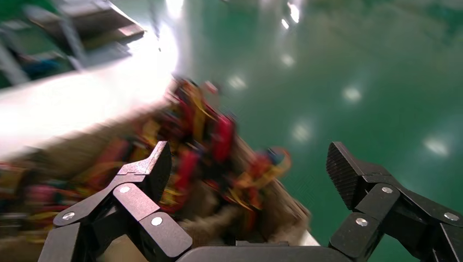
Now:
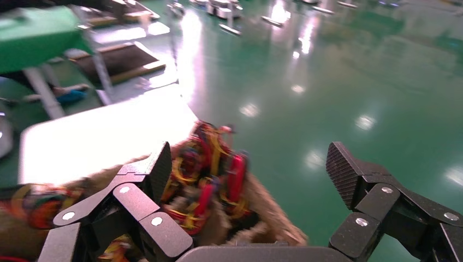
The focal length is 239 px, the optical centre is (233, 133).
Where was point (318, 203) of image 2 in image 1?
[306, 174]
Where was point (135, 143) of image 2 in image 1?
[111, 112]
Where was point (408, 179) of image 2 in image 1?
[393, 149]
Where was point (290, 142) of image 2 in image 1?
[279, 113]
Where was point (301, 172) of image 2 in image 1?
[289, 143]
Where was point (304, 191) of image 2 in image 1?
[293, 162]
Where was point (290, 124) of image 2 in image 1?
[278, 95]
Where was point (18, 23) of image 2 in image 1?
out of view
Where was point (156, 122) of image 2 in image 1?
[135, 89]
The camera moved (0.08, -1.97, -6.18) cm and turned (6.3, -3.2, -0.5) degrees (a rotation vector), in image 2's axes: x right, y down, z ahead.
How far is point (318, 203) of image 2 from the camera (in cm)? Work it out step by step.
Same point in image 1: (306, 174)
Lens distortion: small
Without the rotation = (306, 174) rotated by (-6.3, 3.2, 0.5) degrees = (322, 204)
Parallax in x = 322 - 318 = 4 px, too small to triangulate
Depth ~ 133.1 cm
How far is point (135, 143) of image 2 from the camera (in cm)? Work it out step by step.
Same point in image 1: (111, 112)
Lens distortion: small
Without the rotation = (111, 112) rotated by (-6.3, 3.2, 0.5) degrees = (128, 138)
Parallax in x = 128 - 135 = -7 px, too small to triangulate
Depth ~ 80.2 cm
